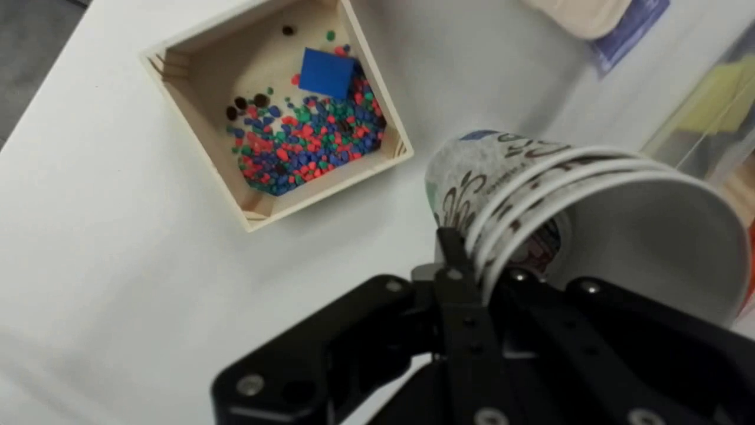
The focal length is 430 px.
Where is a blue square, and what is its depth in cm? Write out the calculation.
Pixel: (326, 73)
Edges: (301, 68), (351, 80)
Size in the image = √((351 - 301)² + (80 - 68)²) = 51 px
Physical size ≈ 3.8 cm
Distance = focal length × physical size / size in the image = 430 × 3.8 / 51 = 32.0 cm
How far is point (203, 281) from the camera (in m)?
0.38
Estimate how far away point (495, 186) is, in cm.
15.9
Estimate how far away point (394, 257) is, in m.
0.40
